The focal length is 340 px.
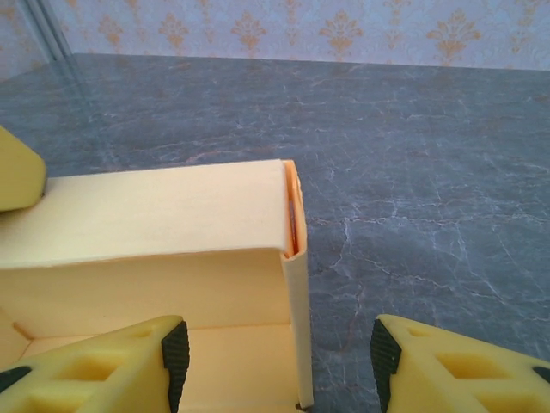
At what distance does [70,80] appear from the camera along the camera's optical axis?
0.517m

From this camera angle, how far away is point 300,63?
1.593 feet

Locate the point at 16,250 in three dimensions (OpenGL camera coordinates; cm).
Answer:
(-6.9, -1.2, -8.8)

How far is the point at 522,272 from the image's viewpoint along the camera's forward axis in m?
0.186

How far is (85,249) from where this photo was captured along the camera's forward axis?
0.085 meters

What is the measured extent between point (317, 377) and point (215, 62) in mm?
491

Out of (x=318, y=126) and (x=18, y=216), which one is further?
(x=318, y=126)

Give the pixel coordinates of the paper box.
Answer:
(296,327)

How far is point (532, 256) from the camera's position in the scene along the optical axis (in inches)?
7.61

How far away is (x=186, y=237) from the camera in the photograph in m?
0.084

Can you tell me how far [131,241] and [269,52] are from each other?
1.627 feet

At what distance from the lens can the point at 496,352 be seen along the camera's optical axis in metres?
0.068

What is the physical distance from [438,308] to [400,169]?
0.126 meters

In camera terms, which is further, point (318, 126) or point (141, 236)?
point (318, 126)

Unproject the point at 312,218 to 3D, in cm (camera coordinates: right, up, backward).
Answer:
(2.4, -1.0, -23.4)

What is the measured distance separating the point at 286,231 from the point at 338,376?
10.3 centimetres

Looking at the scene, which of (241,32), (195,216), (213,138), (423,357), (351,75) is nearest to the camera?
(423,357)

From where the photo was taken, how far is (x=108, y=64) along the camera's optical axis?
571mm
